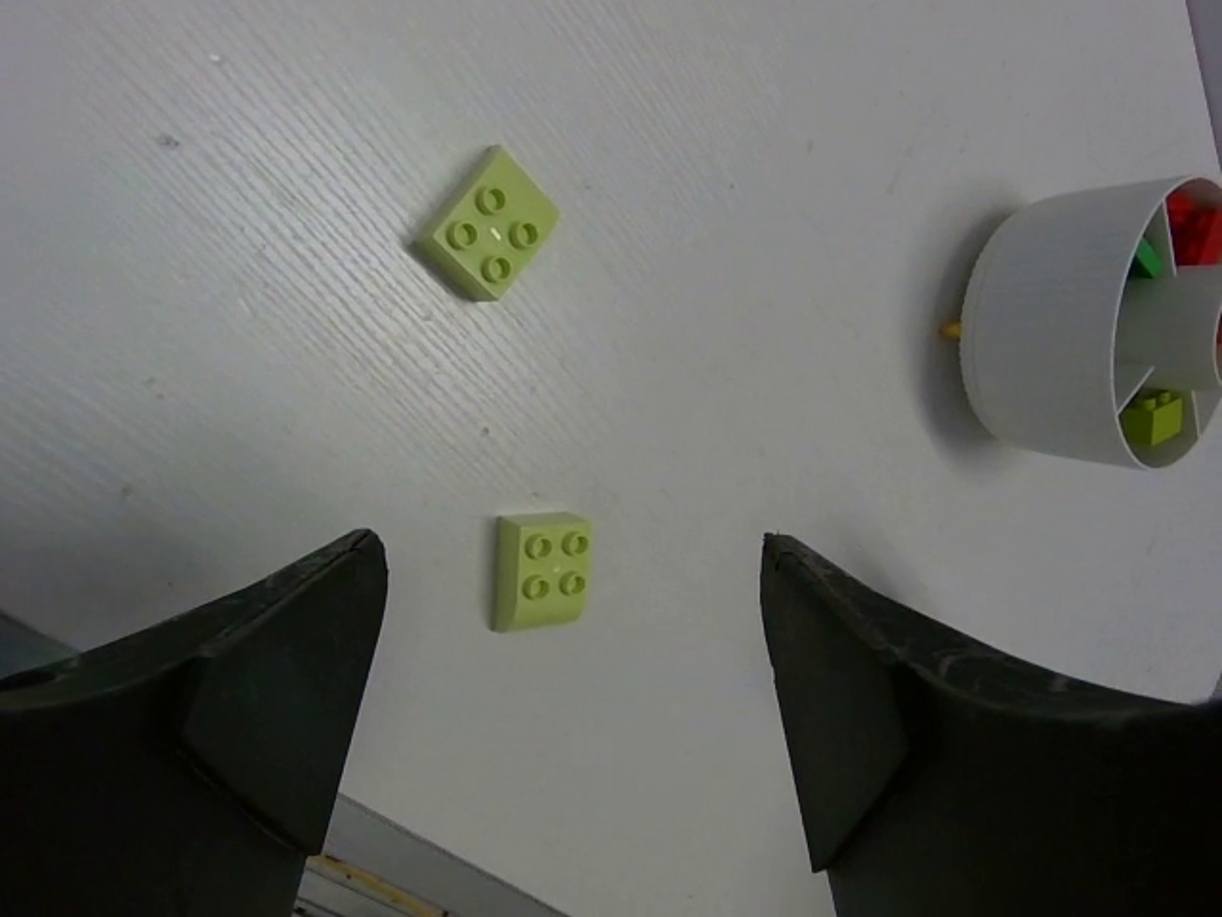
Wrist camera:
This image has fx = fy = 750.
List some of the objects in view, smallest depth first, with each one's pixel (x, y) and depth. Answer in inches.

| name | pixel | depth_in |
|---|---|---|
| light green toy brick | [484, 237] | 10.0 |
| light green toy brick | [543, 566] | 11.3 |
| white plastic container | [1077, 302] | 13.9 |
| light green toy brick | [1154, 417] | 15.2 |
| red toy brick | [1198, 241] | 15.2 |

